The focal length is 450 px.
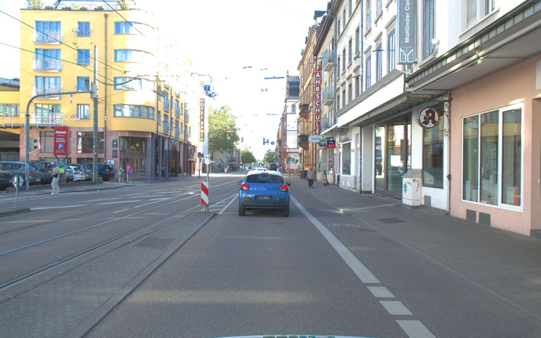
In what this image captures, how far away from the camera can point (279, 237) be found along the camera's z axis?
33.2ft

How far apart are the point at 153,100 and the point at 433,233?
141 feet

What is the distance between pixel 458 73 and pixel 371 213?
18.5 ft

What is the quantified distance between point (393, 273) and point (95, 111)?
46046 millimetres

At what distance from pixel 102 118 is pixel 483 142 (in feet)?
141

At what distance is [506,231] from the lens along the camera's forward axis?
9916mm

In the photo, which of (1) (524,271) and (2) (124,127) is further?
(2) (124,127)

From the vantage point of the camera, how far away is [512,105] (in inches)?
400

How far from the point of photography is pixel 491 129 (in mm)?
12598

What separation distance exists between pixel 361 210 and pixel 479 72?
269 inches

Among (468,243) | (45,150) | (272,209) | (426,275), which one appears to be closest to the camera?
(426,275)

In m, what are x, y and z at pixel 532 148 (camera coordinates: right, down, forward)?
(5.30, -0.34, 9.36)

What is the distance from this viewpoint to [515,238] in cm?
908

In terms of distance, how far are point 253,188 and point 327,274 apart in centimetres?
795

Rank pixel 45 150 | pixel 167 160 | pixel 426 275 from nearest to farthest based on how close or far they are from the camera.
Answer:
pixel 426 275, pixel 45 150, pixel 167 160

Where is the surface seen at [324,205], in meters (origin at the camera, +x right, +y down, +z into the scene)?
(2.19, 1.67, 20.28)

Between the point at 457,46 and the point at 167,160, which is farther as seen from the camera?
the point at 167,160

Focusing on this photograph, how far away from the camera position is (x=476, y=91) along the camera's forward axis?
11918 mm

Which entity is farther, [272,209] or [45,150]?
[45,150]

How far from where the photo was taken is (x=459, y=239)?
9461 mm

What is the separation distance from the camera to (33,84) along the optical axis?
47266mm

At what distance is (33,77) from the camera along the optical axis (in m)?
47.3

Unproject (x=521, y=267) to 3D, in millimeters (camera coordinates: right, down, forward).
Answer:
(3776, 1477, 6963)
